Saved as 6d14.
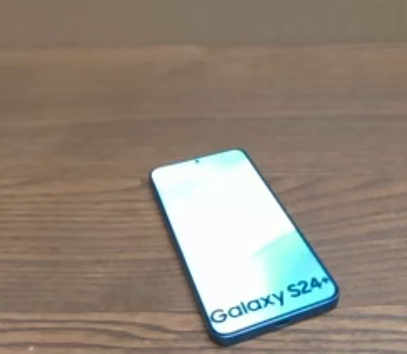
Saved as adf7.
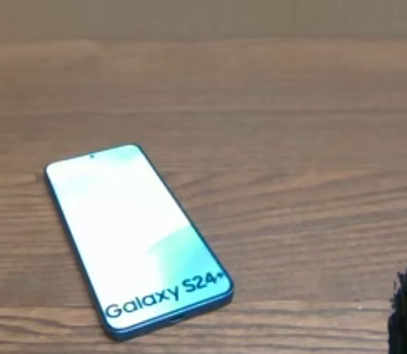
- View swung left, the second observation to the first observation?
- Yes.
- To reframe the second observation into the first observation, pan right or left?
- Left.
